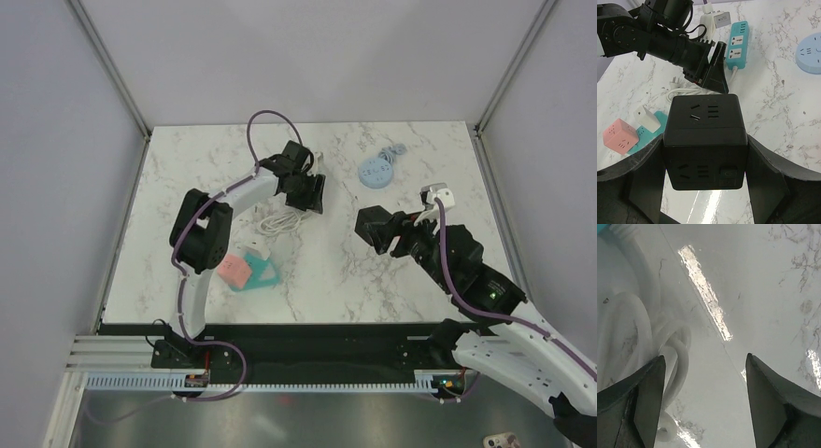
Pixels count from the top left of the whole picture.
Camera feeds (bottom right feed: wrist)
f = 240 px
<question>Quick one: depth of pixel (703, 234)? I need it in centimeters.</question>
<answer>Estimated at 15.5 centimeters.</answer>
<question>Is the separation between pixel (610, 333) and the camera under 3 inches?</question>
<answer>no</answer>
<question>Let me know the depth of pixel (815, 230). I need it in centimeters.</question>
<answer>About 18.2 centimeters.</answer>
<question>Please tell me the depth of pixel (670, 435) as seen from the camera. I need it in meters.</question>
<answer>0.202 meters.</answer>
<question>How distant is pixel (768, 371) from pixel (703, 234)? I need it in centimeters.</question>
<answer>roughly 9.8 centimeters</answer>
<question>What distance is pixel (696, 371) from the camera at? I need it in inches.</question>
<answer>I'd estimate 7.6 inches.</answer>
